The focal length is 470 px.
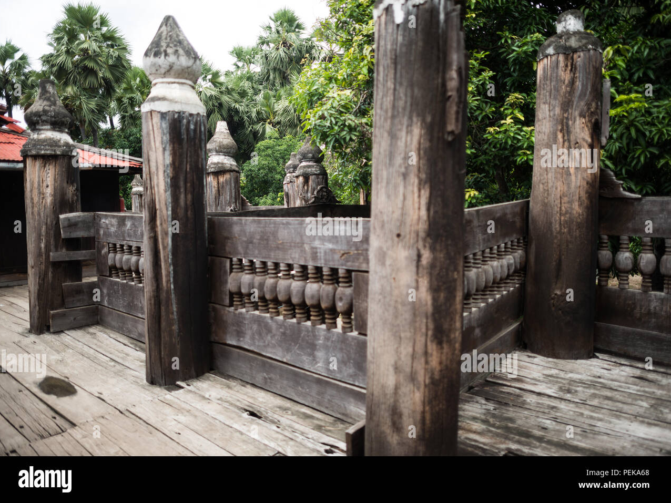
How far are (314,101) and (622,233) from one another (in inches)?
212

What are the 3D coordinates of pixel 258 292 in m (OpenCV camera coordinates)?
(-0.49, 0.26, 2.97)

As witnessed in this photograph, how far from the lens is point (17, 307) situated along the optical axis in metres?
5.55

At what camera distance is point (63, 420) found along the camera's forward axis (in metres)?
2.59

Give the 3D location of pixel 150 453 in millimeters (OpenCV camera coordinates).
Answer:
(-878, 957, 2220)

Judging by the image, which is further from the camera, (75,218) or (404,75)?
(75,218)

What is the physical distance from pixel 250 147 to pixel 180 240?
901 inches

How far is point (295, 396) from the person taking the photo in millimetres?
2798

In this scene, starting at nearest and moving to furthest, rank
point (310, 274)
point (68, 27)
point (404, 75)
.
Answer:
point (404, 75)
point (310, 274)
point (68, 27)

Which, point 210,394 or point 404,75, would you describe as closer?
point 404,75

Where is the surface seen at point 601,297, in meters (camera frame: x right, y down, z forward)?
(2.04, 0.35, 3.59)

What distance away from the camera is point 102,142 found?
73.3 feet

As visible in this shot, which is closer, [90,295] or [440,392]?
[440,392]

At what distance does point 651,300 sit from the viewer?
3359 mm

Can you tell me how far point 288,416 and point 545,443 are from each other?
4.33 feet

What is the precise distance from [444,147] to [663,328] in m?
2.64

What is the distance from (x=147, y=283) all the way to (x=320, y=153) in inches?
183

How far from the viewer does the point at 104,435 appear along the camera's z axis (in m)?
2.39

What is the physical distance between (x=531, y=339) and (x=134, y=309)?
130 inches

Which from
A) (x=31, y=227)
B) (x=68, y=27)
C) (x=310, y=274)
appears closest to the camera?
(x=310, y=274)

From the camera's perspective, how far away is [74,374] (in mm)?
3306

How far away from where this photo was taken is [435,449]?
187 cm

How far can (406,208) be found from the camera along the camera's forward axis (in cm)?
179
